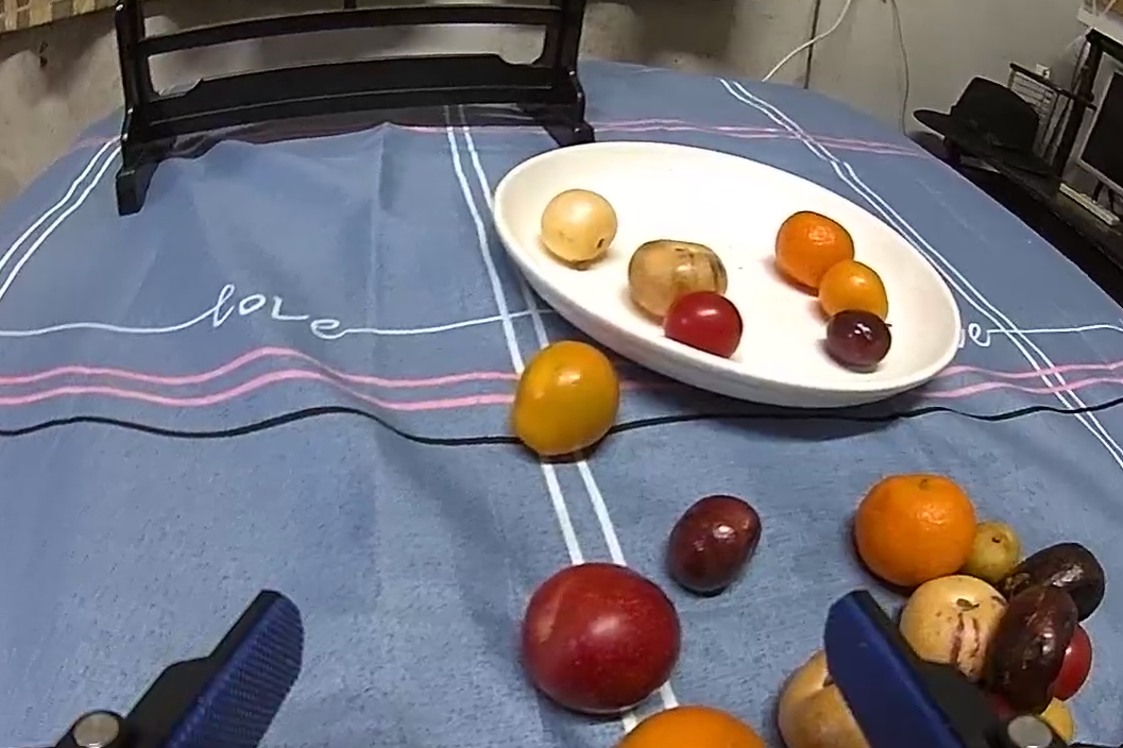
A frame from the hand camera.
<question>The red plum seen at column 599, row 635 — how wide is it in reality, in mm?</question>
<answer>41 mm</answer>
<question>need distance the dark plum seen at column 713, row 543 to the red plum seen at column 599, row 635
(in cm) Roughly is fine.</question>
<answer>6 cm</answer>
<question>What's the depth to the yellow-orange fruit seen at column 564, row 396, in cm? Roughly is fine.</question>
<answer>23 cm</answer>
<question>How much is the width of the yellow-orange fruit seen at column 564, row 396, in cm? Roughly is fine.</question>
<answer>4 cm</answer>
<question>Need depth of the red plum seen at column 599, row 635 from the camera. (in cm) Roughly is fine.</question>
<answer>15 cm</answer>
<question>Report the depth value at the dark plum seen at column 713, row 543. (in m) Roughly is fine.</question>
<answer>0.20 m</answer>
